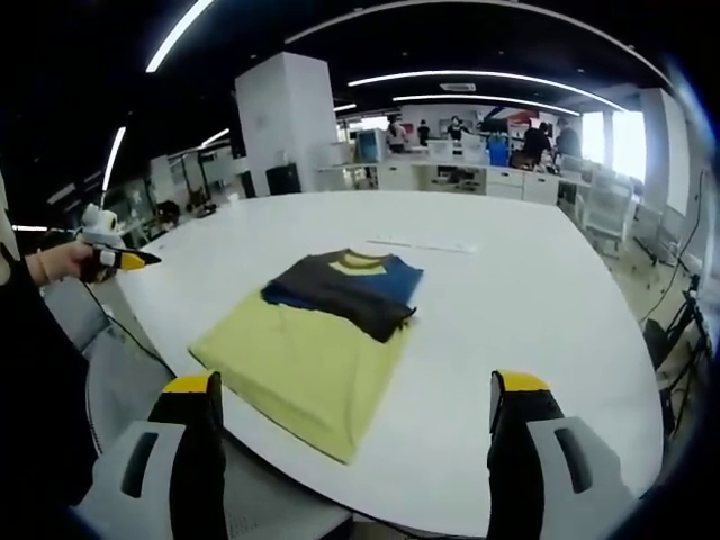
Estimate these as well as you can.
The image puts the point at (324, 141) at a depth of 3089 mm.
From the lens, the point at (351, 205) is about 1024 mm away.
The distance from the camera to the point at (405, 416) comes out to 245 mm.
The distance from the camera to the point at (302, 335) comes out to 385 mm.
